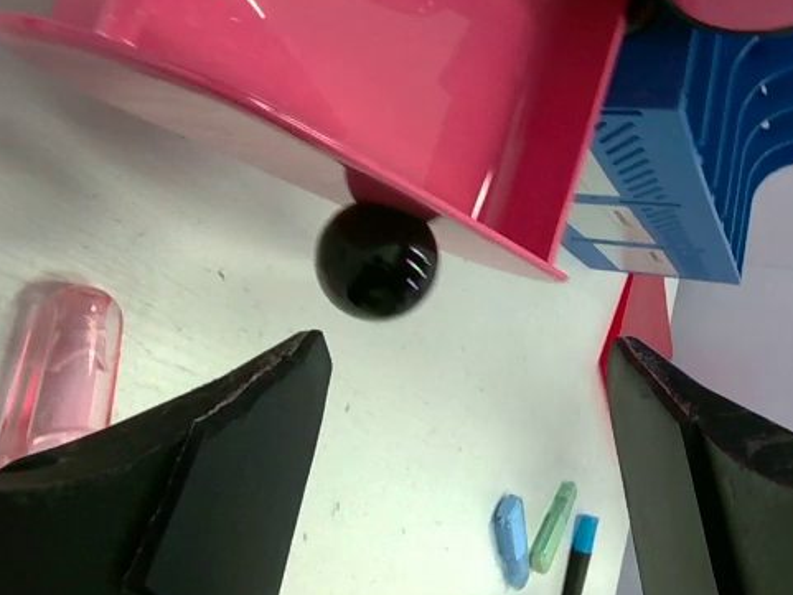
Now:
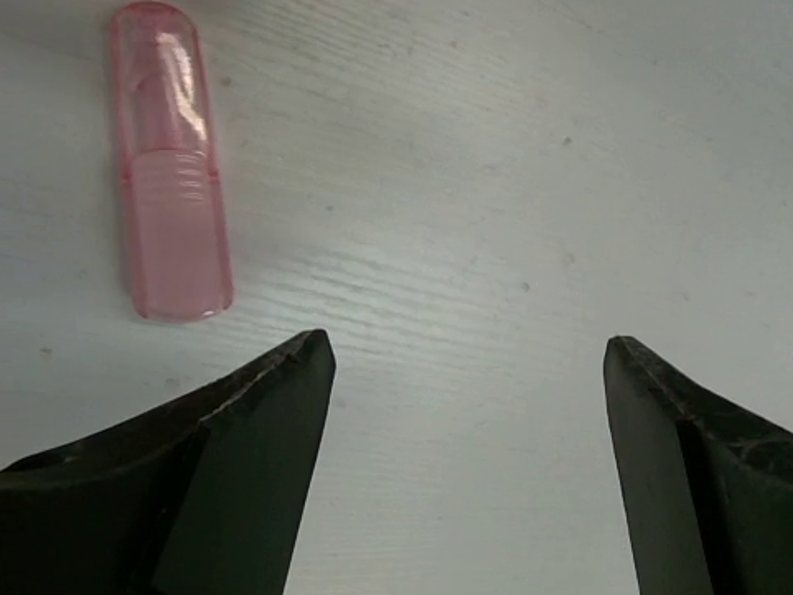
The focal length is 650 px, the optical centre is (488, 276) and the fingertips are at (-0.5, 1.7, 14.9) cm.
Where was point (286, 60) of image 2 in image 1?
[168, 339]
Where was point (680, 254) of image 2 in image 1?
[402, 495]
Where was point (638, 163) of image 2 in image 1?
[386, 423]
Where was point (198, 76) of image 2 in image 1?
[114, 357]
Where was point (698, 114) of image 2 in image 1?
[421, 385]
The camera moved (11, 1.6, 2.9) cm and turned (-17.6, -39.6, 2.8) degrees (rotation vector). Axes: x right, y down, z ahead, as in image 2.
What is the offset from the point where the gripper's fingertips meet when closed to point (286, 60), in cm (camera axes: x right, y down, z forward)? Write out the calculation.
Same point in image 1: (168, 339)
Lens distortion: small
Corrected for the turn = (168, 339) rotated by (17.6, 39.6, -2.8) degrees = (643, 135)
Disparity in x = 643 - 286 = 357 px
Pixels from centre = 643 - 488 = 155 px
Depth = (focal length * move right - pixels from centre * move ahead) / disparity = (650 * 11 - 155 * 2.9) / 357 = (7150 - 449.5) / 357 = 6700.5 / 357 = 18.8 cm
Right of the camera = (x - centre x) * depth / focal length = (286 - 488) * 18.8 / 650 = -5.8 cm
Down from the camera = (y - centre y) * depth / focal length = (60 - 276) * 18.8 / 650 = -6.2 cm
Offset = (right, down, depth) - fingertips = (-5.8, -6.2, 18.8) - (-0.5, 1.7, 14.9) = (-5.3, -7.9, 3.9) cm
Between the fingers? no
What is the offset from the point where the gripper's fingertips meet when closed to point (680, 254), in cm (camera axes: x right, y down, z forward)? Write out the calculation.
Same point in image 1: (402, 495)
Lens distortion: small
Corrected for the turn = (402, 495) rotated by (17.6, 39.6, -2.8) degrees = (897, 290)
Disparity in x = 897 - 680 = 217 px
Pixels from centre = 897 - 488 = 409 px
Depth = (focal length * move right - pixels from centre * move ahead) / disparity = (650 * 11 - 409 * 2.9) / 217 = (7150 - 1186.1) / 217 = 5963.9 / 217 = 27.5 cm
Right of the camera = (x - centre x) * depth / focal length = (680 - 488) * 27.5 / 650 = 8.1 cm
Down from the camera = (y - centre y) * depth / focal length = (254 - 276) * 27.5 / 650 = -0.9 cm
Offset = (right, down, depth) - fingertips = (8.1, -0.9, 27.5) - (-0.5, 1.7, 14.9) = (8.6, -2.6, 12.6) cm
Between the fingers? no
